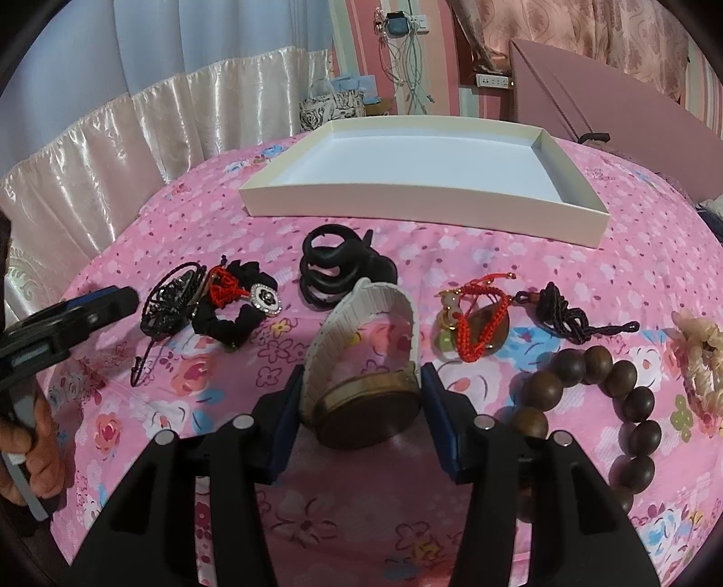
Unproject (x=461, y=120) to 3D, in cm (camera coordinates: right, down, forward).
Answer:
(14.0, -24.8, 31.7)

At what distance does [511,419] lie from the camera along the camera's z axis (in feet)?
0.31

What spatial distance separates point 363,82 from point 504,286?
4.026 feet

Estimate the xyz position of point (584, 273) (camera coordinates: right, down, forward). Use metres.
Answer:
(0.156, -0.016, 0.149)

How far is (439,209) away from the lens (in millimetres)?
195

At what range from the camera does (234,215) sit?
0.27m

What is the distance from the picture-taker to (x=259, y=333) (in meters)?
0.16

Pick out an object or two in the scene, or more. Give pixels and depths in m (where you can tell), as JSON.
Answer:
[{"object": "black cord", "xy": [574, 316]}, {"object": "wooden bead bracelet", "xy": [610, 402]}, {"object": "cream bracelet", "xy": [701, 357]}, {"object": "pink board", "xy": [610, 90]}, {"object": "empty shallow white box", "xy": [425, 203], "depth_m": 0.195}, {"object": "brooch", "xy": [240, 312]}]

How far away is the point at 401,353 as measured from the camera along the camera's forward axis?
5.34 inches

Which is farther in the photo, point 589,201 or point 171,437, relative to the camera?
point 589,201

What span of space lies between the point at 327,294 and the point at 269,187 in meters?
0.13

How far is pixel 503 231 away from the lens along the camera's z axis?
0.19m

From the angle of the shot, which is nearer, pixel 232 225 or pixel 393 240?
pixel 393 240

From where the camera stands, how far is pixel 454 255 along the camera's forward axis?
7.02 inches

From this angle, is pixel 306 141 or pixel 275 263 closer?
pixel 275 263

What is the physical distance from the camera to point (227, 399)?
0.425ft

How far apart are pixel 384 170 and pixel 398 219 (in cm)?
10.5

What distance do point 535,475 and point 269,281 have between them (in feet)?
0.59
